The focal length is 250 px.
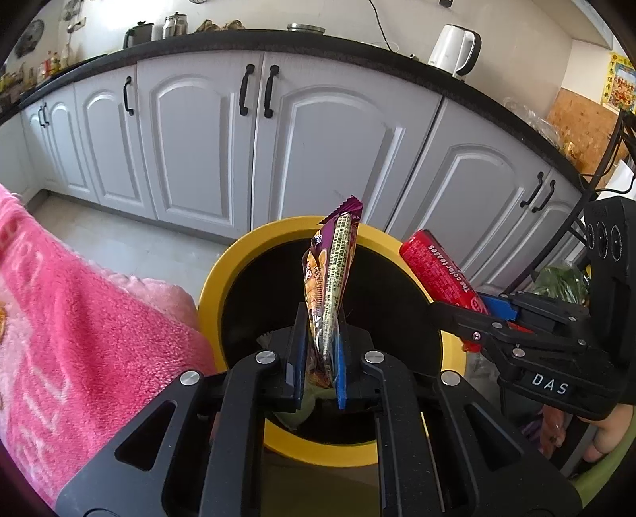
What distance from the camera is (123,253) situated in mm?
764

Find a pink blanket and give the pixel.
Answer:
(80, 318)

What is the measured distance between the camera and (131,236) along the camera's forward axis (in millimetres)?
818

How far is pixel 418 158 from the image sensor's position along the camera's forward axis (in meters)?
0.511

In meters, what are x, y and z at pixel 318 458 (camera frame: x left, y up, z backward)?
(0.000, -0.142, -0.125)

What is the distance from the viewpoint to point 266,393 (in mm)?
67

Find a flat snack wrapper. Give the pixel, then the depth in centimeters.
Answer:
(329,278), 10.3 centimeters

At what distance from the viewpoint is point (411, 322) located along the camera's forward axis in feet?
0.966

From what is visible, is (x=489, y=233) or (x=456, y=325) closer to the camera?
(x=456, y=325)

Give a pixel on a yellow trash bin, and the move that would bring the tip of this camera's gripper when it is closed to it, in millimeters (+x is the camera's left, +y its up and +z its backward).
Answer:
[223,271], offset (90, 17, -89)

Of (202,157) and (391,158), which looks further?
(202,157)

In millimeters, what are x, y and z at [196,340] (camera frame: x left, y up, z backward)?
(78, -56, -136)

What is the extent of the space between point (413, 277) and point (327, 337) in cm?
22.8

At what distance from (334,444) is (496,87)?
1.288 metres

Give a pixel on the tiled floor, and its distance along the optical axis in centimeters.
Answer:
(119, 235), 80.6 centimeters

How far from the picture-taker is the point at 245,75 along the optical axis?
408mm

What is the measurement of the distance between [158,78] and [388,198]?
2.298ft

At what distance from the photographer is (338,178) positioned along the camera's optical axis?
1.921 feet

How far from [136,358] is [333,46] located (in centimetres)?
53.8

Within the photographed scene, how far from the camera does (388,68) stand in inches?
14.38

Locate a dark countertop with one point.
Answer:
(278,38)

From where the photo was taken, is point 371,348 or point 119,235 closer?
point 371,348
